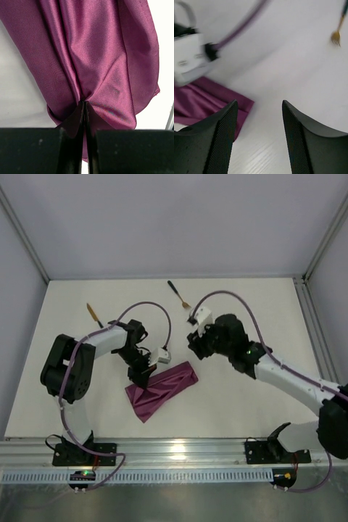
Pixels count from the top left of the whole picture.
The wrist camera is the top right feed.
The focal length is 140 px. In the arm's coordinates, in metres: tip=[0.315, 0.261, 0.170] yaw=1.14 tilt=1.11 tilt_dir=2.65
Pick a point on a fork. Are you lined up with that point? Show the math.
Fork: at (339, 27)
Where the gripper would land if lowered vertically: (251, 112)
Offset right in the image ≈ 0.231 m
Offset up in the image ≈ 0.227 m
Image right, in the arm's axes = (cos(yaw), sin(yaw)) = (cos(1.14), sin(1.14)) = (0.418, 0.909)
Image up, in the arm's axes = (-sin(yaw), cos(yaw)) = (-0.909, 0.418)
Move = offset right × image right + offset up × image up = 0.231 × (0.418, 0.909) + 0.227 × (-0.909, 0.418) = (-0.110, 0.305) m
Goal = tip + move = (0.315, 0.261) + (-0.110, 0.305) = (0.205, 0.566) m
Distance to move = √((-0.110)² + 0.305²) = 0.324 m
Lined up (within 0.02 m)? 0.324 ≥ 0.02, so no
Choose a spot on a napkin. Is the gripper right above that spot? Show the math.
Napkin: at (181, 103)
Where the gripper would land if lowered vertically: (251, 112)
Offset right in the image ≈ -0.136 m
Offset up in the image ≈ 0.013 m
Image right, in the arm's axes = (cos(yaw), sin(yaw)) = (cos(1.14), sin(1.14)) = (0.418, 0.909)
Image up, in the arm's axes = (-sin(yaw), cos(yaw)) = (-0.909, 0.418)
Move = offset right × image right + offset up × image up = -0.136 × (0.418, 0.909) + 0.013 × (-0.909, 0.418) = (-0.069, -0.118) m
Goal = tip + move = (0.315, 0.261) + (-0.069, -0.118) = (0.246, 0.143) m
Distance to move = √((-0.069)² + (-0.118)²) = 0.137 m
Lined up (within 0.02 m)? 0.137 ≥ 0.02, so no
